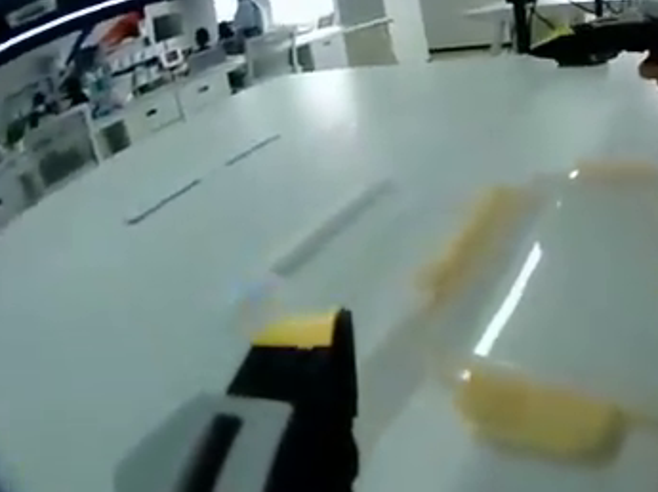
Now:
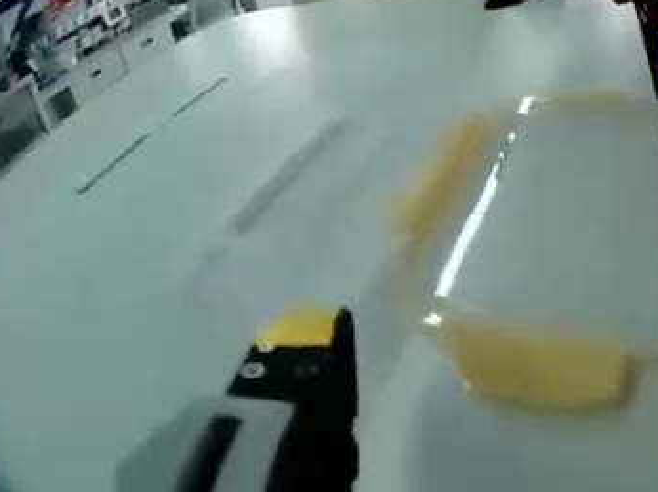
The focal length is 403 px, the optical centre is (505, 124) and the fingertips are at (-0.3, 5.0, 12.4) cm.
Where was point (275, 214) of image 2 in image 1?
[317, 263]
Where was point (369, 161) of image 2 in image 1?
[407, 223]
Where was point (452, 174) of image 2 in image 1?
[480, 239]
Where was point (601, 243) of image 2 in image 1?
[612, 308]
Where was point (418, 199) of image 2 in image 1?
[446, 260]
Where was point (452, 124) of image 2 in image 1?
[485, 193]
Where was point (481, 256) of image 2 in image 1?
[500, 315]
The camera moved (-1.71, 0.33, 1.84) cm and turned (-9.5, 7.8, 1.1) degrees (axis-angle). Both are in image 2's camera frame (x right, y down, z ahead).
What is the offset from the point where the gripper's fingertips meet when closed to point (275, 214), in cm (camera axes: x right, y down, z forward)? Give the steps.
In image 1: (317, 263)
Lens distortion: too large to triangulate
Estimated depth ≈ 22.8 cm
Right of the camera ≈ -15.1 cm
Down from the camera ≈ 5.9 cm
Offset = (right, down, depth) - fingertips = (-15.1, 5.9, 22.8) - (-0.3, 5.0, 12.4) = (-14.8, 0.9, 10.4) cm
Would closing now pinch that exact spot? no
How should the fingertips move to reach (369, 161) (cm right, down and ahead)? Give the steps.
In image 1: (407, 223)
Lens distortion: too large to triangulate
Estimated depth ≈ 27.3 cm
Right of the camera ≈ -9.7 cm
Down from the camera ≈ 2.6 cm
Offset = (right, down, depth) - fingertips = (-9.7, 2.6, 27.3) - (-0.3, 5.0, 12.4) = (-9.4, -2.4, 14.9) cm
Would closing now pinch that exact spot? no
